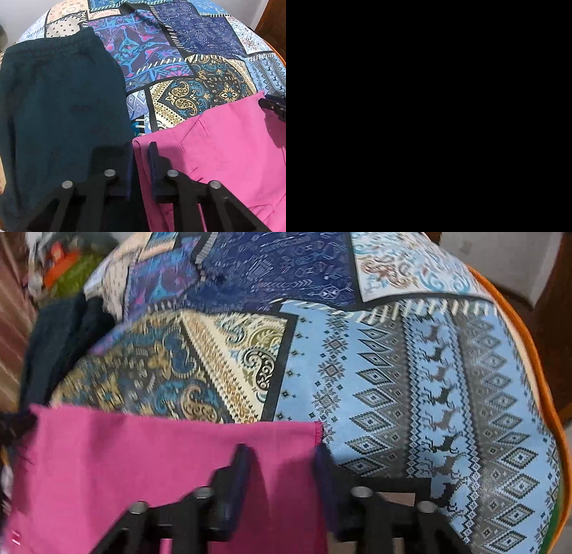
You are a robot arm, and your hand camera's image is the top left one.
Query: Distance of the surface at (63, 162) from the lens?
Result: About 12.4 cm.
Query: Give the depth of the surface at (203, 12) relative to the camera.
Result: The camera is 28.7 cm from the surface at (203, 12).
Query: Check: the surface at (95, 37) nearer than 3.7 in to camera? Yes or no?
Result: no
